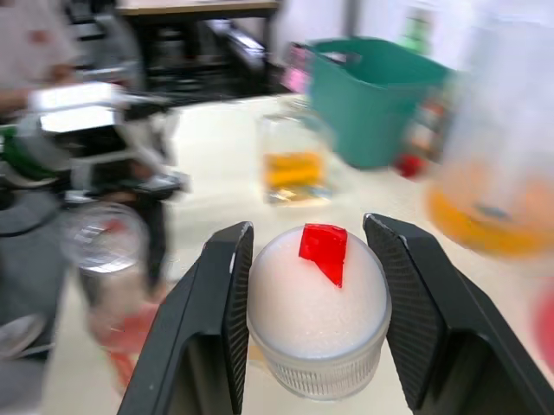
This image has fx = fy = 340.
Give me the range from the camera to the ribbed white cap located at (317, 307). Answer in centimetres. 7.7cm
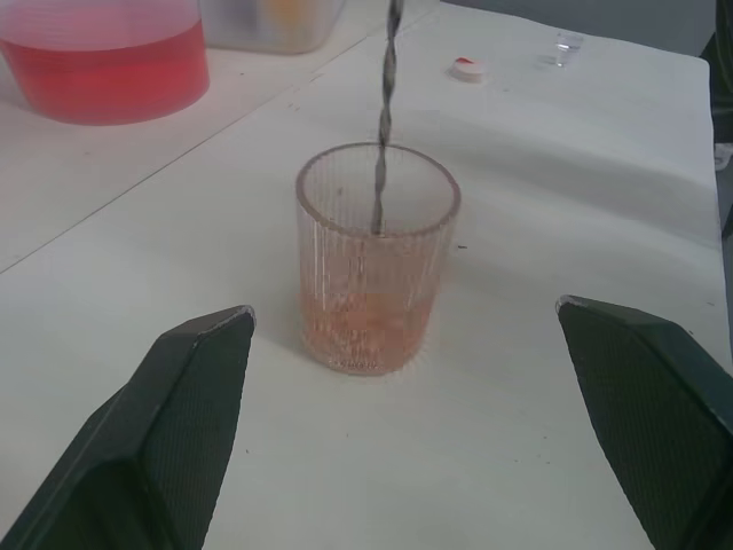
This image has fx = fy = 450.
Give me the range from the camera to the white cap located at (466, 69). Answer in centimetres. 50.5cm
